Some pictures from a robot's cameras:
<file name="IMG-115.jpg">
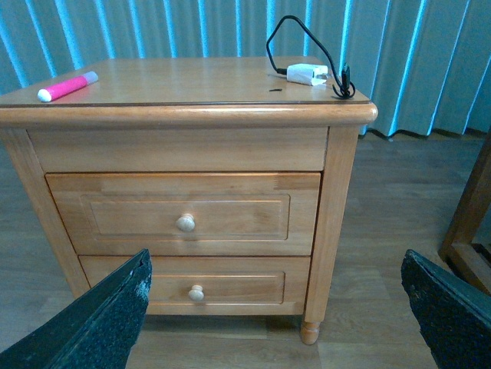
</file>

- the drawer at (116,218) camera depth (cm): 44.8
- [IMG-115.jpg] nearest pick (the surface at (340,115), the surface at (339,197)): surface at (340,115)
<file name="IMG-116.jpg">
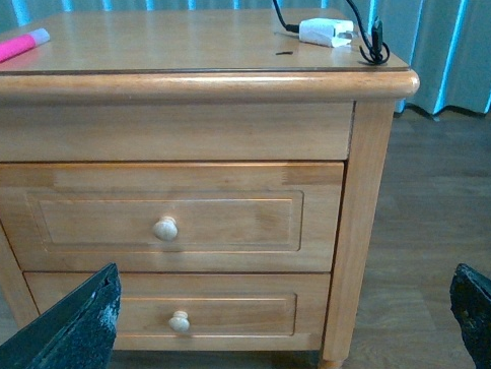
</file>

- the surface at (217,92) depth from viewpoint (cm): 35.6
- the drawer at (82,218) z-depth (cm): 44.5
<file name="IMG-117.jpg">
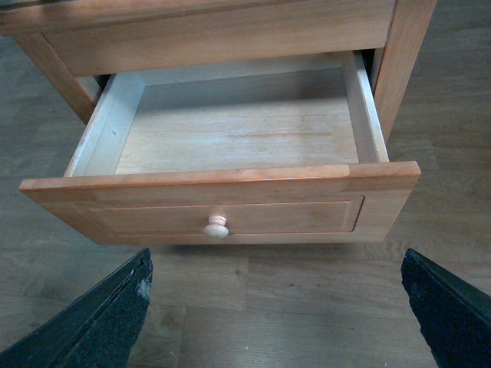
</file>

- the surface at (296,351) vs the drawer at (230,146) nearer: drawer at (230,146)
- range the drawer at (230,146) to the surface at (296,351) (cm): 38.4
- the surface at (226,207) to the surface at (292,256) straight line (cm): 37.2
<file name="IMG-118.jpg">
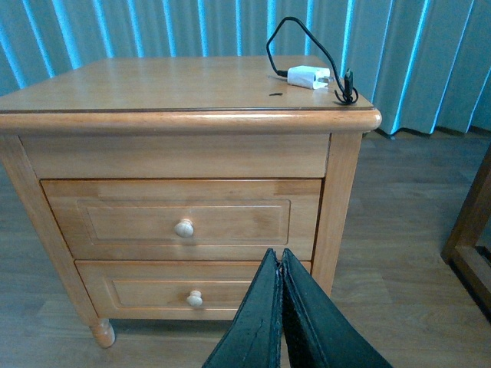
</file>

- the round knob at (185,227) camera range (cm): 41.6
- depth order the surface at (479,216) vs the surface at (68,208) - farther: surface at (479,216)
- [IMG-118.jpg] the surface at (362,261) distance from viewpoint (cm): 80.6
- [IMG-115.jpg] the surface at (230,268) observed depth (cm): 49.7
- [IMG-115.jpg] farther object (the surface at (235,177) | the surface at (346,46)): surface at (346,46)
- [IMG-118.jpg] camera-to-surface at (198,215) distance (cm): 42.3
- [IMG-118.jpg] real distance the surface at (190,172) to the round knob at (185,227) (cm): 8.0
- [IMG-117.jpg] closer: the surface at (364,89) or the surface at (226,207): surface at (226,207)
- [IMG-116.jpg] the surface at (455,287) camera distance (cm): 9.8
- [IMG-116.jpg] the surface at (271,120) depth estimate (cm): 37.9
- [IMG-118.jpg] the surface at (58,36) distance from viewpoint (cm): 118.8
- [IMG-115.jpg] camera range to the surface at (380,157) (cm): 135.2
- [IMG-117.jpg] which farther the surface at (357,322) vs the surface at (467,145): surface at (467,145)
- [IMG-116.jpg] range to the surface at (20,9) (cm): 124.6
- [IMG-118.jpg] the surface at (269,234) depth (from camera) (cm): 44.1
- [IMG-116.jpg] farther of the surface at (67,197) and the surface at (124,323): surface at (124,323)
